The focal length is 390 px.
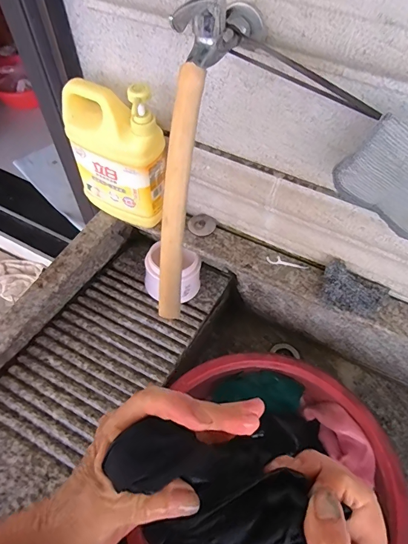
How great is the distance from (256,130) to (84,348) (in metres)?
0.423

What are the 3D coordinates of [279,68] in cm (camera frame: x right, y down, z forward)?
(8.4, -22.4, 43.1)

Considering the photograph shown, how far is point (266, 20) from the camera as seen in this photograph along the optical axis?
378 millimetres

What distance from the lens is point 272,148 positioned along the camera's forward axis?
51.5cm

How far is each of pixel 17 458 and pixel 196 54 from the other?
20.49 inches

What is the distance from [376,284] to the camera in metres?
0.582

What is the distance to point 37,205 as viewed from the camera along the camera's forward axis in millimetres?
1424

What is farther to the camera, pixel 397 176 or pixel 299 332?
pixel 299 332

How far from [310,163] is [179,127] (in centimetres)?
22.1

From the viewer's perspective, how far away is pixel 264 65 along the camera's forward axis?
43.4cm

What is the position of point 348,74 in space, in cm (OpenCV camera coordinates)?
(14.6, -19.9, 39.2)

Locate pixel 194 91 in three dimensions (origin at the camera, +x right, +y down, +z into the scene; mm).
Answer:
(-9, -157, 339)

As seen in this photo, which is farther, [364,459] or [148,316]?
[148,316]

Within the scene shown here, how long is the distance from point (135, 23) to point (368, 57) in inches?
11.10

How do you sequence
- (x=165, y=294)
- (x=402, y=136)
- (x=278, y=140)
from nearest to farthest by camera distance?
(x=402, y=136) < (x=165, y=294) < (x=278, y=140)

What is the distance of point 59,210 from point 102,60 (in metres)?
0.928

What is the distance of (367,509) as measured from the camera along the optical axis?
9.19 inches

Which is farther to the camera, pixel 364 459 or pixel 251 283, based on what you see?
pixel 251 283

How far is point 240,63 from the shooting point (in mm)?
454

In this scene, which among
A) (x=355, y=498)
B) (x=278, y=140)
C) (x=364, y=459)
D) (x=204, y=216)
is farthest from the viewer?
(x=204, y=216)

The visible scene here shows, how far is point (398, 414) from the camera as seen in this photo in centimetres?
70.0

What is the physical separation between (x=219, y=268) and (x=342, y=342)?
271 millimetres

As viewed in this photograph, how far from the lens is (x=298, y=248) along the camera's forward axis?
617 millimetres
